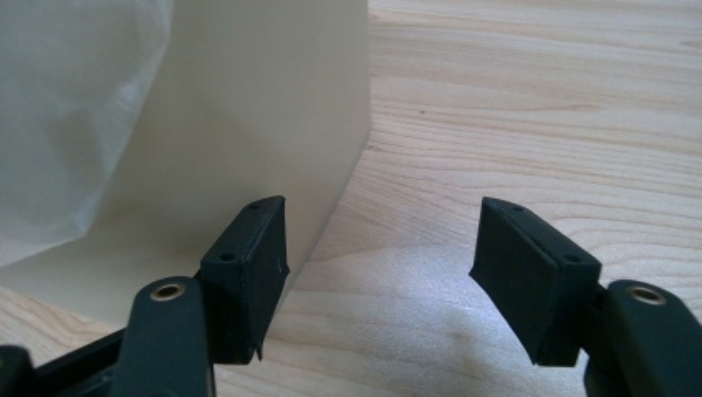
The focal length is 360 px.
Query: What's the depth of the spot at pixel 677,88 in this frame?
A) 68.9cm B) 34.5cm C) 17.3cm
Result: C
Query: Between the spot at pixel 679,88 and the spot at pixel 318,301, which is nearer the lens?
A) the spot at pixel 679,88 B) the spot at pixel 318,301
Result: B
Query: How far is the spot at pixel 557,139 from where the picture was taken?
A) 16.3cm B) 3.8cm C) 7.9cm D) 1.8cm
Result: A
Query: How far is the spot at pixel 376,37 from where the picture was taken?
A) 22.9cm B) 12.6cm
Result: A
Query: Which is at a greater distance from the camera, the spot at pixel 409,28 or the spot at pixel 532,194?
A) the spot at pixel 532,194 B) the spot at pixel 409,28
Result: B
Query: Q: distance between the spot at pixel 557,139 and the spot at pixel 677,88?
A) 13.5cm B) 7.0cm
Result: B
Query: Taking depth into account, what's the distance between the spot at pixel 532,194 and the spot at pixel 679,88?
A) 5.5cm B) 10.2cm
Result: B
